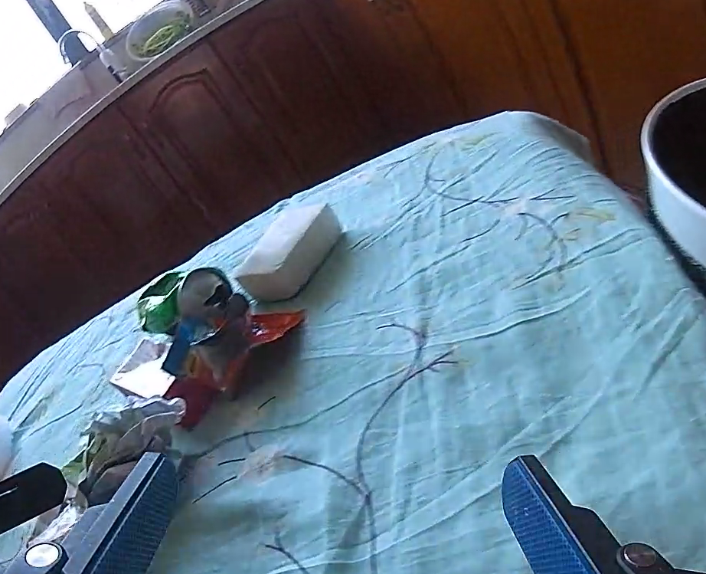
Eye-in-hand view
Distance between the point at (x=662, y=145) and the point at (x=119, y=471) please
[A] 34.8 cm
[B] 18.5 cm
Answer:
A
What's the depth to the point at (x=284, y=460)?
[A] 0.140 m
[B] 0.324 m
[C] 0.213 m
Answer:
C
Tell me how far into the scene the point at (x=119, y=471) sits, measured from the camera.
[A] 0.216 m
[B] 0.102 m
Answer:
A
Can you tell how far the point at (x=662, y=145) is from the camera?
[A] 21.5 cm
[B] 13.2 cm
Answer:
A
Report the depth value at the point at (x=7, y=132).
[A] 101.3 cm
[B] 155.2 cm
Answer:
B
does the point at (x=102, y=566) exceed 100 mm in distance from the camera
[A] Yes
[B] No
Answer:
B
